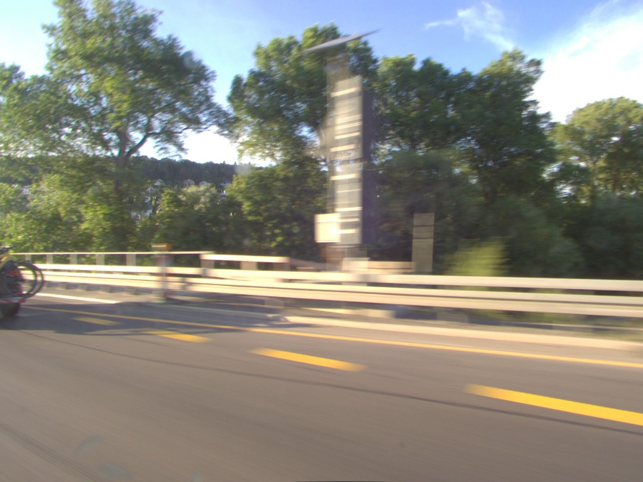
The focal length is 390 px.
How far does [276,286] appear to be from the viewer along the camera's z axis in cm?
874

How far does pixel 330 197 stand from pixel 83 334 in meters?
41.2

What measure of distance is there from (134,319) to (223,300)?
2.27m

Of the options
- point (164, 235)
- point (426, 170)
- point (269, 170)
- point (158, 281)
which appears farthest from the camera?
point (269, 170)

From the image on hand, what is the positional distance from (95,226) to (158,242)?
5.60 metres

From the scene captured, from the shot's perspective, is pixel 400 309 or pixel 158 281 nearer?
pixel 400 309

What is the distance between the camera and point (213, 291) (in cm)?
970

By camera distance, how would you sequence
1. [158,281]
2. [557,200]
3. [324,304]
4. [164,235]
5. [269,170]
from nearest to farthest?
[324,304], [158,281], [164,235], [269,170], [557,200]

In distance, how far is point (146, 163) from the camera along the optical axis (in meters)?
40.2

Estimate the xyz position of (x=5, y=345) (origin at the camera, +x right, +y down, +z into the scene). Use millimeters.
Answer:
(-5009, 1599, 6467)

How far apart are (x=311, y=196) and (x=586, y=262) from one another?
1524 inches

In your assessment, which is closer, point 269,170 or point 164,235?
point 164,235

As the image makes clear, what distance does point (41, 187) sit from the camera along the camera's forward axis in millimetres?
37114

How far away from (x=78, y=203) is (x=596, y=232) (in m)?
62.0

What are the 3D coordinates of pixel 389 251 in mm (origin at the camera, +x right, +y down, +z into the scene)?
(6345, 956, 36558)

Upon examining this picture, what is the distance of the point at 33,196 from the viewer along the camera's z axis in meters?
36.0

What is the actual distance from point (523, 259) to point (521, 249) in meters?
1.81

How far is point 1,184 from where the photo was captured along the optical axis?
39.3m

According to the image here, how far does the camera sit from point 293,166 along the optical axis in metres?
46.0

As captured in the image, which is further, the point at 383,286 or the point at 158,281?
the point at 158,281

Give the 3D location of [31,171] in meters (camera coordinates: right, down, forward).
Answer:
(-24.74, -5.72, 35.07)

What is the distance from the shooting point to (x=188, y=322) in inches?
318

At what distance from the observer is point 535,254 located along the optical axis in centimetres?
3782
